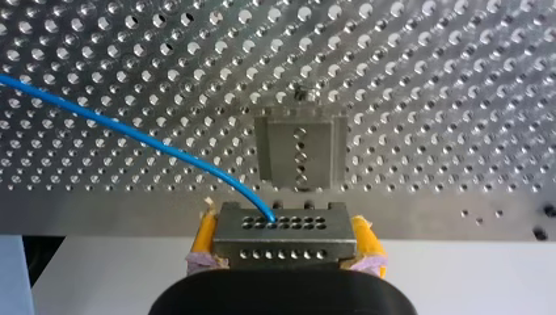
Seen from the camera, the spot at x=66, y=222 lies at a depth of 409 mm.
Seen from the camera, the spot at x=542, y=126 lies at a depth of 299 mm.
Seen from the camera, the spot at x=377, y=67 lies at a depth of 281 mm.
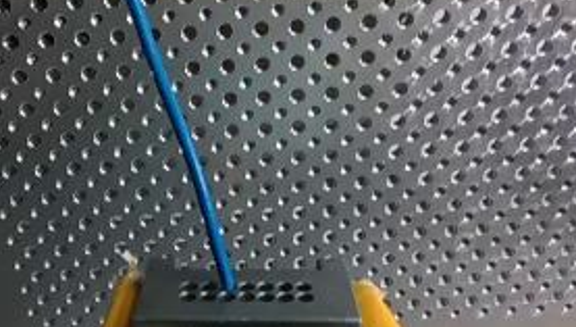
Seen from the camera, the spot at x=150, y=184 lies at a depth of 390 mm.
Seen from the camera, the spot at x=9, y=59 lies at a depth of 351 mm.
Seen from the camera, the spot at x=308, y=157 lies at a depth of 391 mm.
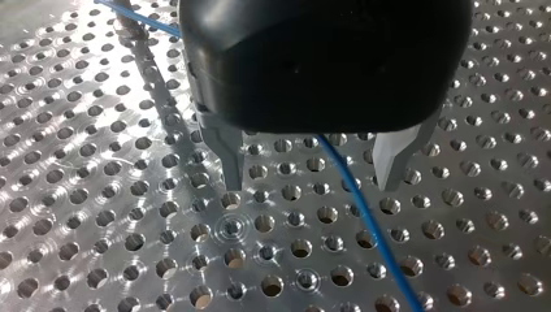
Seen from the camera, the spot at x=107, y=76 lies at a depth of 239 mm.
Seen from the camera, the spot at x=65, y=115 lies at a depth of 222 mm.
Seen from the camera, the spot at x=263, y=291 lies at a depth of 161 mm.
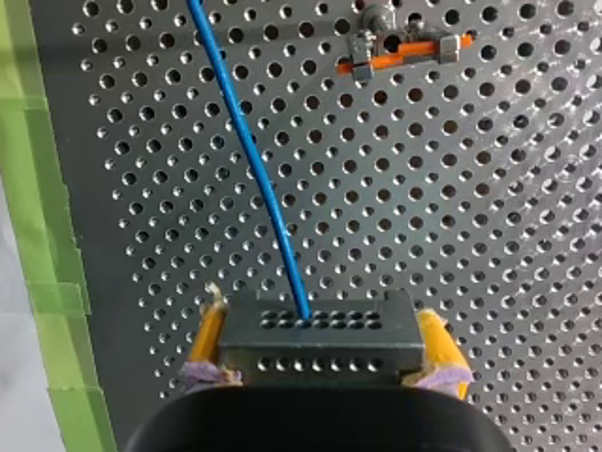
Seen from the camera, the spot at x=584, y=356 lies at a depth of 388 mm.
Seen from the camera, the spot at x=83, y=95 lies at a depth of 347 mm.
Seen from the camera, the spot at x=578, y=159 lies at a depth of 336 mm.
